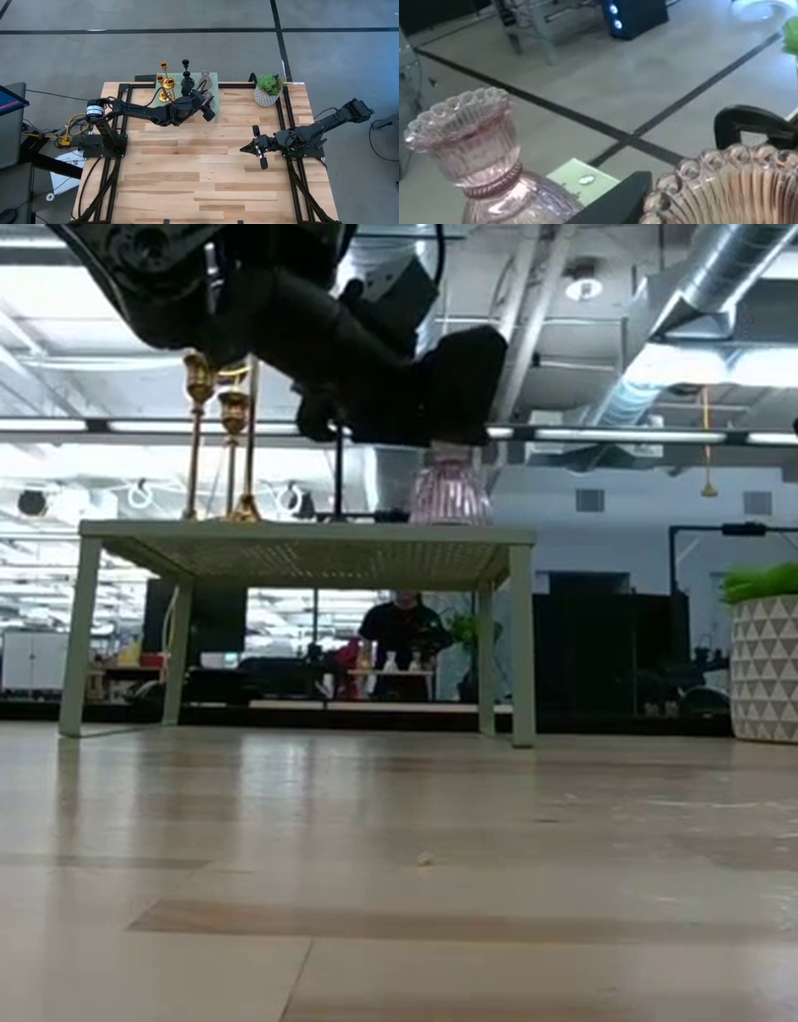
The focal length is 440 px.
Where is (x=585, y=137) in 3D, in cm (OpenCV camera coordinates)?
(-5.8, 13.5, 241.8)

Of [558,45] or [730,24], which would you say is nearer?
[730,24]

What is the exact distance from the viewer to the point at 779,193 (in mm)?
89

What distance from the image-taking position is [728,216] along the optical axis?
95mm

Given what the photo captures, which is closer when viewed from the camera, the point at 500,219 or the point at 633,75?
the point at 500,219

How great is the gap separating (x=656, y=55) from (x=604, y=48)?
54.1 cm

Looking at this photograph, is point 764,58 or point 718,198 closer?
point 718,198

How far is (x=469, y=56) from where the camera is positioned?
14.244ft

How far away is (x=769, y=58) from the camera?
2.575m

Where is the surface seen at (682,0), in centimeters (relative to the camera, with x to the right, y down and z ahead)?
(78.3, -103.4, 405.5)

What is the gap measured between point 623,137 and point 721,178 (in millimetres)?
2213

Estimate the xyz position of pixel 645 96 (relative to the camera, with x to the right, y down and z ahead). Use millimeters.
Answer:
(286, -93, 2632)

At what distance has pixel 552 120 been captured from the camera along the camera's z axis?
269.8 cm

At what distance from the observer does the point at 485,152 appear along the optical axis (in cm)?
17.4

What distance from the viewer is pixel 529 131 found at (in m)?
2.679

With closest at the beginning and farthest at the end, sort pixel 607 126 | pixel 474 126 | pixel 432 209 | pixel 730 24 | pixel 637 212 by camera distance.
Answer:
pixel 637 212
pixel 474 126
pixel 432 209
pixel 607 126
pixel 730 24

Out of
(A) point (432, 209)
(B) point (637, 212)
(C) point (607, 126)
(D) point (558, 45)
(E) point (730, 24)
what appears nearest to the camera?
(B) point (637, 212)

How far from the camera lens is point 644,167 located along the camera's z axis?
6.616 ft

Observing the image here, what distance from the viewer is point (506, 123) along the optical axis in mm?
178

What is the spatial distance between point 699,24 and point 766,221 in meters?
3.478

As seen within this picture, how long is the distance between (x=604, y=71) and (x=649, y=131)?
3.118 ft

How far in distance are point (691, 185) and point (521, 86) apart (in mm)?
3288

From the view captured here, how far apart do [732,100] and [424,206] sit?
5.287 ft
